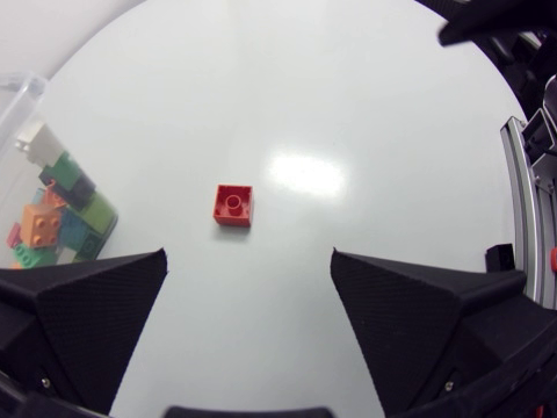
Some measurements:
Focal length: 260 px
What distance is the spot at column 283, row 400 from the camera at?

approx. 18.2cm

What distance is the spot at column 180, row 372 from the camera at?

approx. 18.8cm

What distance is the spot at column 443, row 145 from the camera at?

approx. 28.0cm

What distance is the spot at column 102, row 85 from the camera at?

approx. 33.3cm

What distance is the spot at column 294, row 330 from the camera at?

approx. 20.7cm

